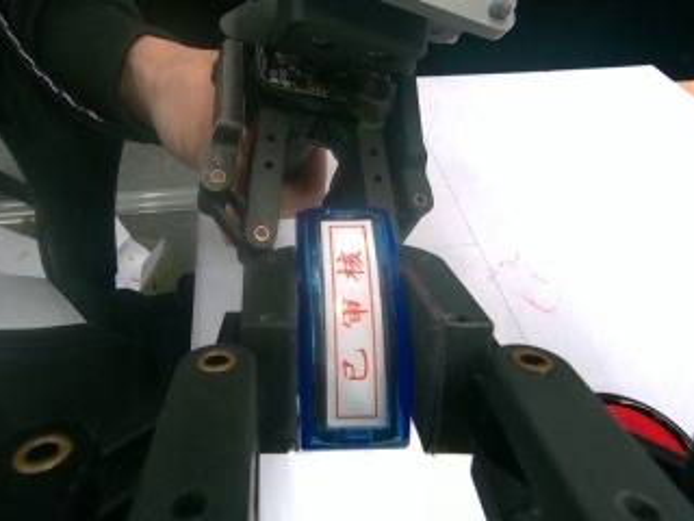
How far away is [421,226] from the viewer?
355 mm

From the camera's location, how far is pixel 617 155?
43.3 cm

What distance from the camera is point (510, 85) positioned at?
19.91 inches

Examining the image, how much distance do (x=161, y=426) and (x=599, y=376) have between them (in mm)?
285

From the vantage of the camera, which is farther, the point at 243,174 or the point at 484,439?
the point at 243,174

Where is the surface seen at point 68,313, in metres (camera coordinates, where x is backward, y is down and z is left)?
(-0.325, 0.039, 0.203)

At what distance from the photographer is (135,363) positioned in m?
0.28

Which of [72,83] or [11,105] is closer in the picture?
[72,83]

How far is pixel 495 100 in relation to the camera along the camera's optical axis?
1.589 feet

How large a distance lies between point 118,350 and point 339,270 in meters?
0.26

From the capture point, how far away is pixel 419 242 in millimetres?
345

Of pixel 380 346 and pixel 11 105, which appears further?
pixel 11 105

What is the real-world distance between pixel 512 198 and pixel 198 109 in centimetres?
26.6

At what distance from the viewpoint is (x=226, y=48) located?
15.8cm

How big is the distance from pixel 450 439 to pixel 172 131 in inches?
7.61

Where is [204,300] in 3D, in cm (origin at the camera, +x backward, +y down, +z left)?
(-29.6, 2.6, 9.2)

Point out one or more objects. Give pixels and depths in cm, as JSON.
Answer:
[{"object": "blue stamp", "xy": [354, 326], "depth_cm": 8.3}]

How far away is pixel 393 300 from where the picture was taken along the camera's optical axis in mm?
87
